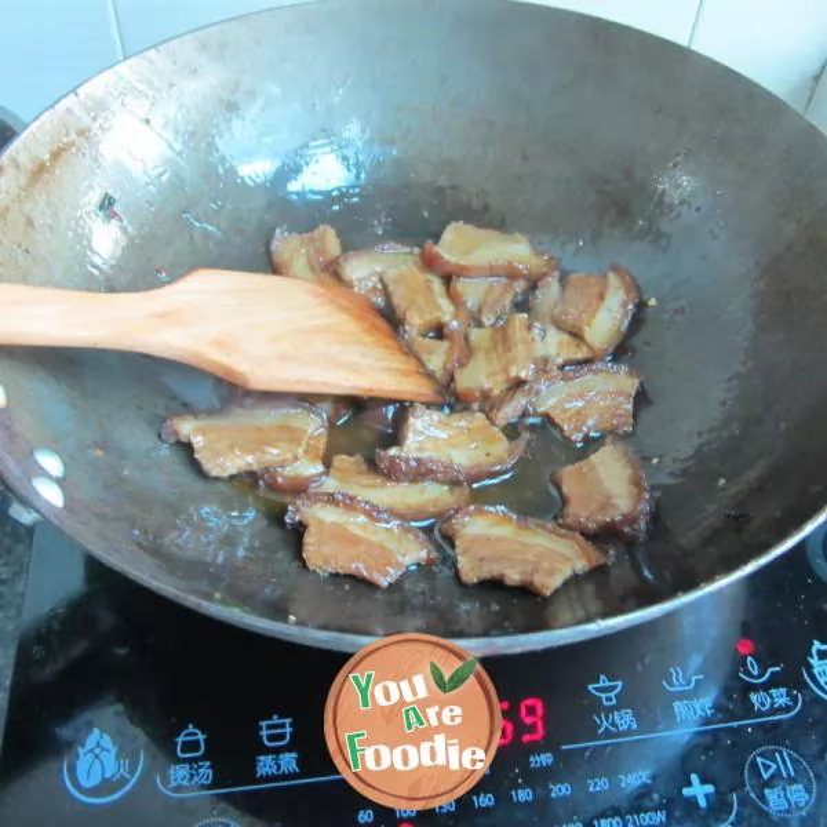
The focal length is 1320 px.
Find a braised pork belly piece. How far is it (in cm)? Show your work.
Location: (254, 438)
Edge pixels: (161, 437), (325, 441)
Apparent size = sqrt((325 - 161)^2 + (441 - 437)^2) = 164 px
Real size ≈ 6.3 cm
Depth = focal length * real size / apparent size = 1320 * 6.3 / 164 = 50.7 cm
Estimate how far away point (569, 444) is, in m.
0.54
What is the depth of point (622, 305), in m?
0.56
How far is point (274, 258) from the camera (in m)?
0.58
